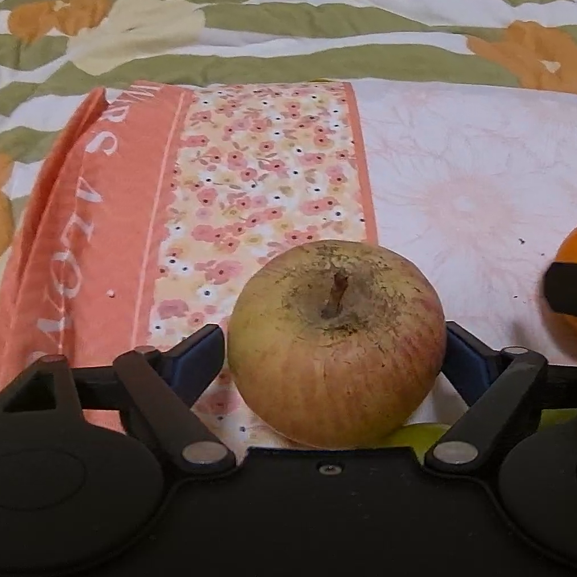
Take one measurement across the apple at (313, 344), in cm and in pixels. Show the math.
True size ≈ 6.6 cm
Endpoints: (226, 344), (445, 344)
Size in the image = 445 − 226 = 219 px
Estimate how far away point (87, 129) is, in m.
0.238
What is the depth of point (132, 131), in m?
0.241
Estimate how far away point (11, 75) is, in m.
0.585
